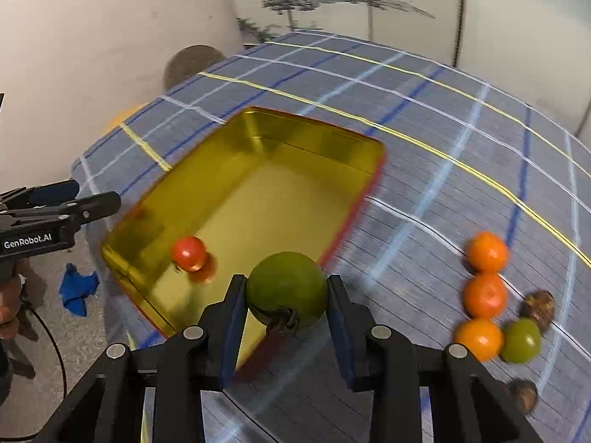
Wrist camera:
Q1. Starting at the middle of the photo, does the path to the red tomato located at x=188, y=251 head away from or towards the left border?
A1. towards

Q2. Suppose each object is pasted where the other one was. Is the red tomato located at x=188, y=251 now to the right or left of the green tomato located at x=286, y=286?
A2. right

